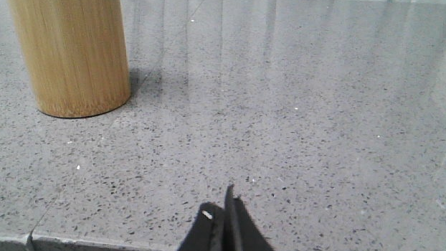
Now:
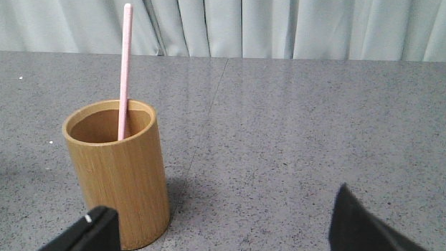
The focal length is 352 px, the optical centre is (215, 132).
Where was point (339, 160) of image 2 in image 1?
[328, 60]
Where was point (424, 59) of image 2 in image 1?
[412, 1]
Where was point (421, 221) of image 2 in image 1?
[423, 101]
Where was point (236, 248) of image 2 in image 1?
[208, 119]
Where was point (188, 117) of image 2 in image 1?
[160, 29]
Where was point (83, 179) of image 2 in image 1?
[14, 2]
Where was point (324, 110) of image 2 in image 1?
[310, 28]
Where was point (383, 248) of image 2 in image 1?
on the gripper
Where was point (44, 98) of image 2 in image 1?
out of view
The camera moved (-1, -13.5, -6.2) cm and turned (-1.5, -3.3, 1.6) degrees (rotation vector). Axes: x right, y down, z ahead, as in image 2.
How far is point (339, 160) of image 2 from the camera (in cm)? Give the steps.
Match in image 1: (328, 60)
Lens distortion: small
Without the rotation = (328, 60) rotated by (1.5, 3.3, -1.6) degrees = (349, 45)
Shift in y = 45 - 160 = -115 px
Pixels from centre = 45 - 132 = -87 px
Depth = (focal length * move down - pixels from centre * move ahead) / shift = (352 * (-13.5) - (-87) * (-6.2)) / (-115) = (-4752 - 539.4) / (-115) = -5291.4 / (-115) = 46.0 cm
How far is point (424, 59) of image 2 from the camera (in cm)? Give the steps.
Match in image 1: (412, 1)
Lens distortion: small
Without the rotation = (412, 1) rotated by (1.5, 3.3, -1.6) degrees = (438, -20)
Shift in y = -20 - 59 = -79 px
Pixels from centre = -20 - 132 = -152 px
Depth = (focal length * move down - pixels from centre * move ahead) / shift = (352 * (-13.5) - (-152) * (-6.2)) / (-79) = (-4752 - 942.4) / (-79) = -5694.4 / (-79) = 72.1 cm
